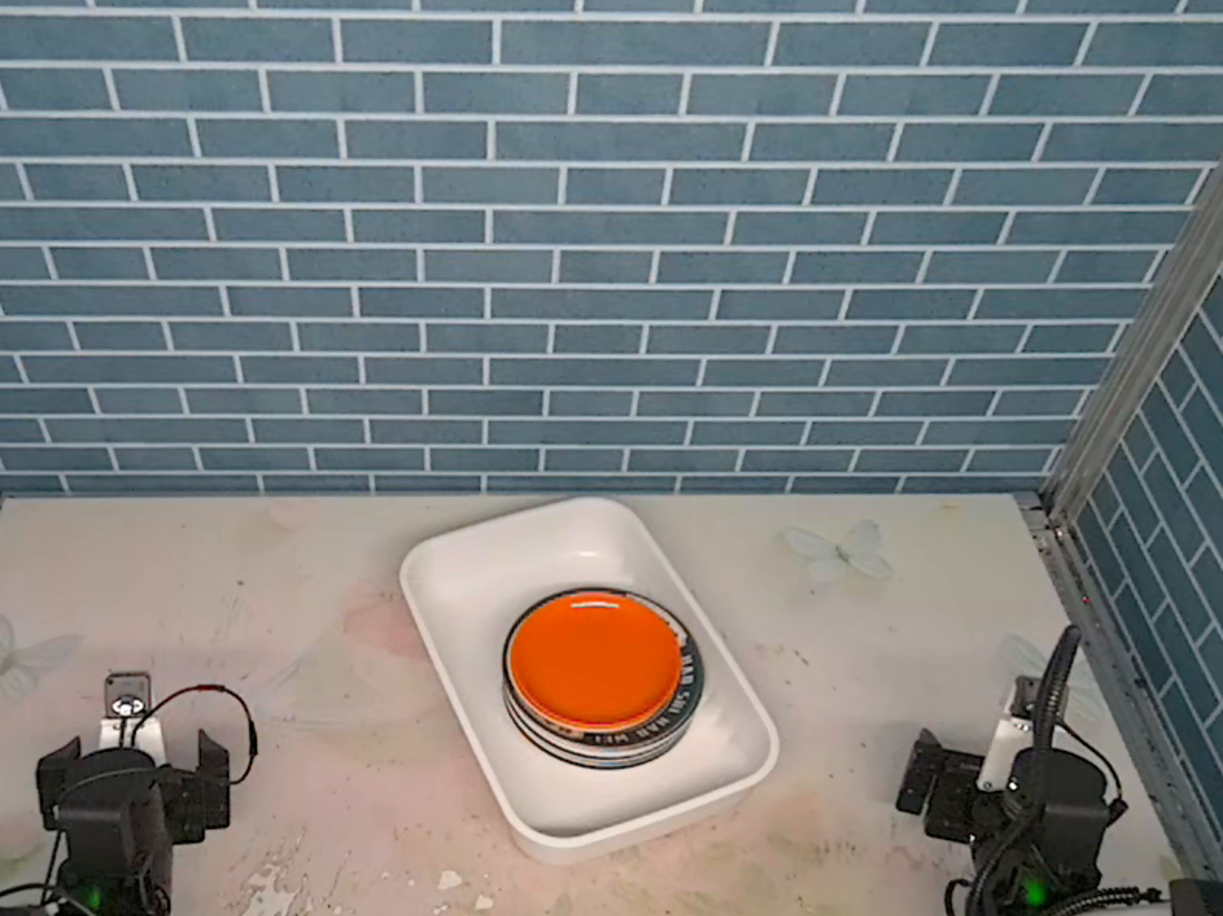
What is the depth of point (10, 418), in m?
1.22
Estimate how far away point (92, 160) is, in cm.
98.4
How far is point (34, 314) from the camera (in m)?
1.11
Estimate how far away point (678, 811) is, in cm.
92.3
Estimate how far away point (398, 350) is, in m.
1.14
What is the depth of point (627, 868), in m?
0.97
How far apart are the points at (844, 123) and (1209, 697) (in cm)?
61.2
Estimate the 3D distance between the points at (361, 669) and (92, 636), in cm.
27.4
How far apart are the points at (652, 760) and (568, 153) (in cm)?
53.2
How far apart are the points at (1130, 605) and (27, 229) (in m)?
1.14
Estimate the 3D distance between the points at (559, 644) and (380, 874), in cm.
26.6
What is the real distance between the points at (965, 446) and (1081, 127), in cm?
36.7
